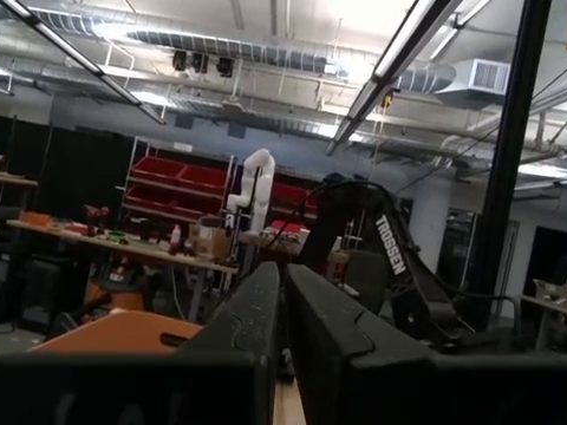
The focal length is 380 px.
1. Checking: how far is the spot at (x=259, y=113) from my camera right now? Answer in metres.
about 4.69 m
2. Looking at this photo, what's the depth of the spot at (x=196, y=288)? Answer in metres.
about 3.19 m
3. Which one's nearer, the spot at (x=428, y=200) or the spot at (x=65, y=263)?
the spot at (x=65, y=263)
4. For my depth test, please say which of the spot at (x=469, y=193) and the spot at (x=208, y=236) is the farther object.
the spot at (x=469, y=193)
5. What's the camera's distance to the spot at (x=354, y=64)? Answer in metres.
about 3.38 m
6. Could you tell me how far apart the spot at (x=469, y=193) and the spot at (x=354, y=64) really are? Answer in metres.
about 2.50 m
